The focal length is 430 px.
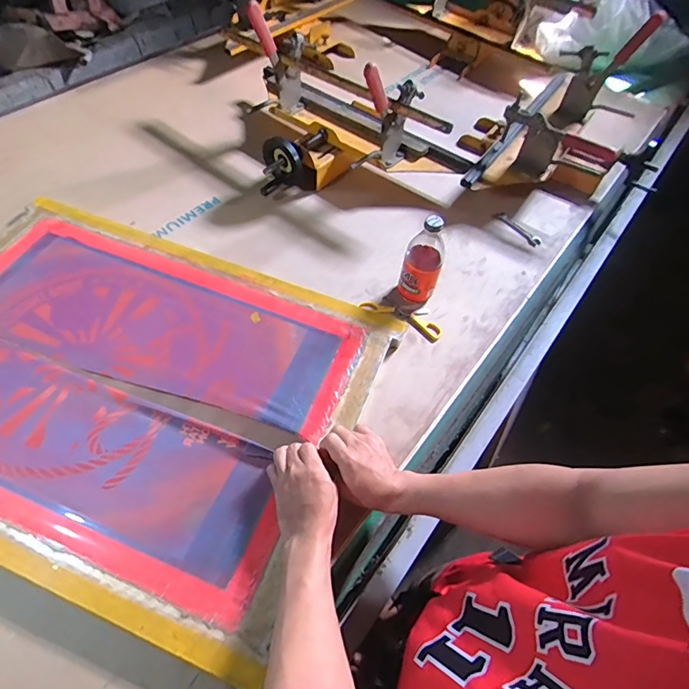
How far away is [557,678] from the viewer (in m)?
0.288

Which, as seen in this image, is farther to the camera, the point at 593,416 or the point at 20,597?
the point at 593,416

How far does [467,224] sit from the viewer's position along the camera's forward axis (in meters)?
0.955

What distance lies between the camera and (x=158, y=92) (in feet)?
3.658

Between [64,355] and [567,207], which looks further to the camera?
[567,207]

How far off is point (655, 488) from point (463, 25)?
1.436 m

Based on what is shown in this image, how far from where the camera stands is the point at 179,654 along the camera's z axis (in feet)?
1.558

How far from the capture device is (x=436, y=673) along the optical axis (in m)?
0.373

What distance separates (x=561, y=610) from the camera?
0.308 meters

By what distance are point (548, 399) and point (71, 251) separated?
71.58 inches

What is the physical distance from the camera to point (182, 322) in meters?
0.706

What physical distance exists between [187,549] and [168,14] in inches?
83.01

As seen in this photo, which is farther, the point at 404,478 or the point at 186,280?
the point at 186,280

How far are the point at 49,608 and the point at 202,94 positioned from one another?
1134 millimetres

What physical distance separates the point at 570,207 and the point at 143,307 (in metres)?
0.936

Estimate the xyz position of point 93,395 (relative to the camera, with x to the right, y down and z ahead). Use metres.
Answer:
(-0.365, 0.074, 0.630)

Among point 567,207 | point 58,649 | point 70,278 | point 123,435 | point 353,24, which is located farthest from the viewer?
point 353,24

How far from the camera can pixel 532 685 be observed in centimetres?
29.3

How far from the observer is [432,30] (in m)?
1.303

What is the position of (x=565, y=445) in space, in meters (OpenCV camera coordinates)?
(0.877, 0.401, 1.716)

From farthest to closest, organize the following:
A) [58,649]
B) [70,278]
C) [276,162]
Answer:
1. [276,162]
2. [70,278]
3. [58,649]

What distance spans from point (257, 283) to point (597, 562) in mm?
618

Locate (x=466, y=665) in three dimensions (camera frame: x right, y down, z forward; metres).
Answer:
(0.102, 0.267, 0.361)
